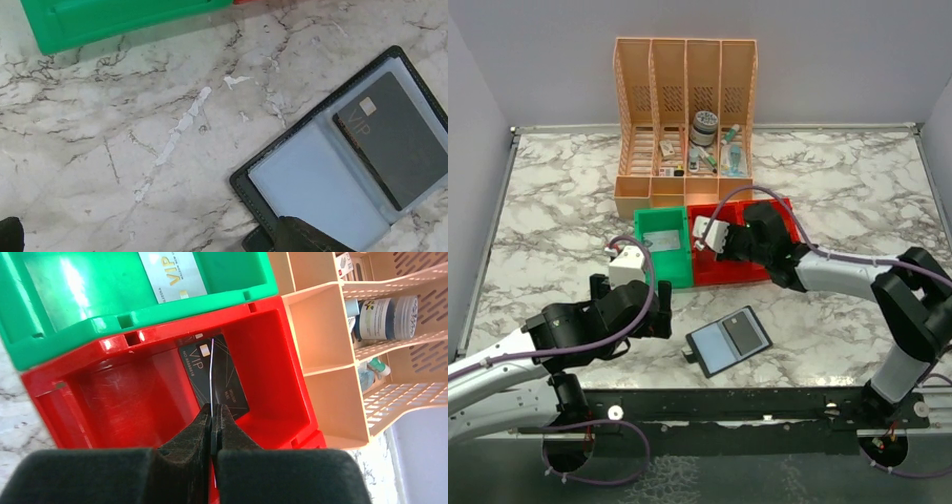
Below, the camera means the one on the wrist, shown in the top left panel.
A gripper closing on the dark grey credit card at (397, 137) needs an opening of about 53 millimetres.
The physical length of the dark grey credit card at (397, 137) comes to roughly 85 millimetres.
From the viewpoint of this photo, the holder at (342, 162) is 301 millimetres away.
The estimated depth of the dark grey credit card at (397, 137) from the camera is 301 millimetres.
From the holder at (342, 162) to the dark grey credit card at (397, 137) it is 42 millimetres.
